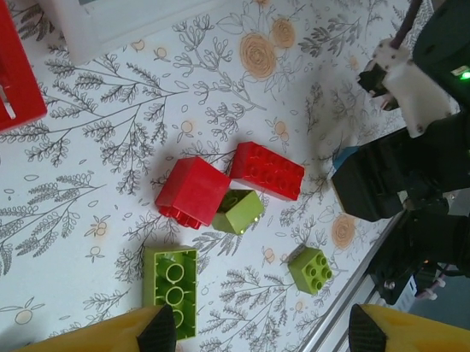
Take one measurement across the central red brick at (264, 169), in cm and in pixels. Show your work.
Real span ≈ 6.6 cm
Edges: (233, 157), (301, 184)
Span in pixels = √((301 - 233)² + (184 - 157)²) = 73 px
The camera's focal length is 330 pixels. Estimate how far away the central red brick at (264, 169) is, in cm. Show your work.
Depth = focal length × real span / span in pixels = 330 × 6.6 / 73 = 29.8 cm
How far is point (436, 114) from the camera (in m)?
0.26
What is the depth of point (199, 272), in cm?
26.2
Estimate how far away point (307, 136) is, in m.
0.33
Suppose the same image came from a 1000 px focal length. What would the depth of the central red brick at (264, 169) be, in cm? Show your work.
Depth = focal length × real span / span in pixels = 1000 × 6.6 / 73 = 90.4 cm
